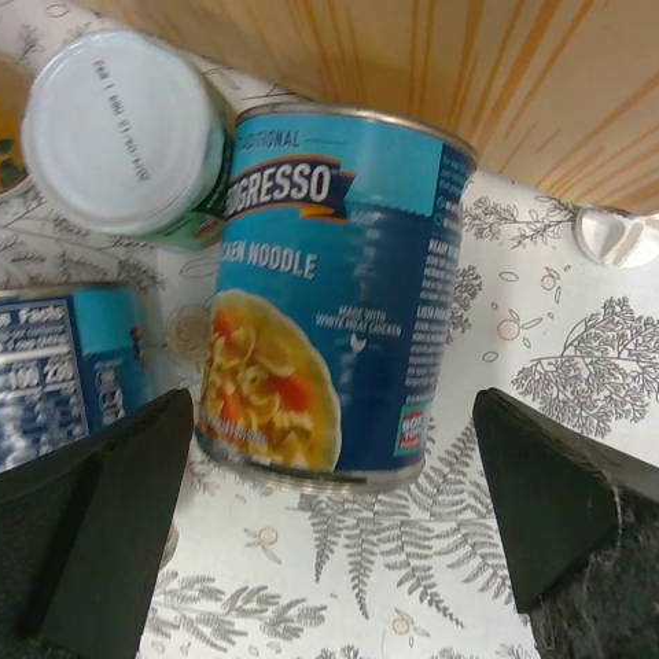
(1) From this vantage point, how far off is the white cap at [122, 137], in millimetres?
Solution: About 172mm.
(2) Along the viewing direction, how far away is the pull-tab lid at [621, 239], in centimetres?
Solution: About 20.2cm.
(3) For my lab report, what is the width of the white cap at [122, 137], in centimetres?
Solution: About 6.6cm.
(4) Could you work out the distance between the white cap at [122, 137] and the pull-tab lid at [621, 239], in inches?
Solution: About 7.1in.
